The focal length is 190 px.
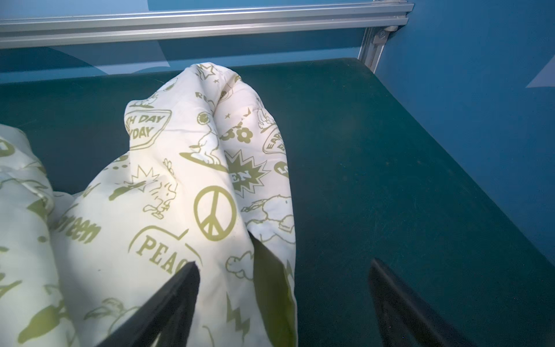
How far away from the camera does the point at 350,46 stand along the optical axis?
39.4 cm

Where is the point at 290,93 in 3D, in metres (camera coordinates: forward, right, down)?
(0.331, 0.020, -0.105)

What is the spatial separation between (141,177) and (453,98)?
1.236ft

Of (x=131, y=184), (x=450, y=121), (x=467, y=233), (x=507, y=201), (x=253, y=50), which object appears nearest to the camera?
(x=131, y=184)

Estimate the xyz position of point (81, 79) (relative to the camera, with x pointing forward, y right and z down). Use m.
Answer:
(0.341, -0.348, -0.132)

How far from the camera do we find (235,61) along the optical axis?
1.259ft

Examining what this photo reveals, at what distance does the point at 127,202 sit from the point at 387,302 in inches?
6.35

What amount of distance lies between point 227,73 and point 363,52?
30.7 cm

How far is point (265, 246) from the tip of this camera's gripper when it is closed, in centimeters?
3.0

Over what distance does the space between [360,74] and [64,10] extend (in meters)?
0.503

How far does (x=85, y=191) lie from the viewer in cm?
14.4

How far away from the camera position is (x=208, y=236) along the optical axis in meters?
0.118

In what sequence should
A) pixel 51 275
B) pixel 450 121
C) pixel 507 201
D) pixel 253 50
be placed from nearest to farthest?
pixel 51 275
pixel 507 201
pixel 450 121
pixel 253 50

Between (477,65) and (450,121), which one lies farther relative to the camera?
(450,121)

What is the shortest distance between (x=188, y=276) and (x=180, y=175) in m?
0.062

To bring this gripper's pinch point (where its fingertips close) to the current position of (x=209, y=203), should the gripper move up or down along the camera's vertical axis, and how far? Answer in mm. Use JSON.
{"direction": "up", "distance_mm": 25}

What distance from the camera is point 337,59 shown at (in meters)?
0.411

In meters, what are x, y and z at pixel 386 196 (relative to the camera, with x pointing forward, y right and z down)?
(0.205, 0.114, 0.036)

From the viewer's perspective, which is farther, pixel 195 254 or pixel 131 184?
pixel 131 184

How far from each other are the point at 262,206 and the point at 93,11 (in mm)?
413

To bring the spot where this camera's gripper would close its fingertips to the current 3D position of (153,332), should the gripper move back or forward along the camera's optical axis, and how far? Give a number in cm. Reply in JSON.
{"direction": "back", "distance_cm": 2.4}

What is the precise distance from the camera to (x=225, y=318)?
0.345 feet

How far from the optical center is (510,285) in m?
0.153

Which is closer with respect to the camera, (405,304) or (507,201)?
(405,304)

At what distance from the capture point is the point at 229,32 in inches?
12.67

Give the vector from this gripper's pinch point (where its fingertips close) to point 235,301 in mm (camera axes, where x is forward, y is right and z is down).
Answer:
(13, -23, 23)

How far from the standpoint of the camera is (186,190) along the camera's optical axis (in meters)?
0.128
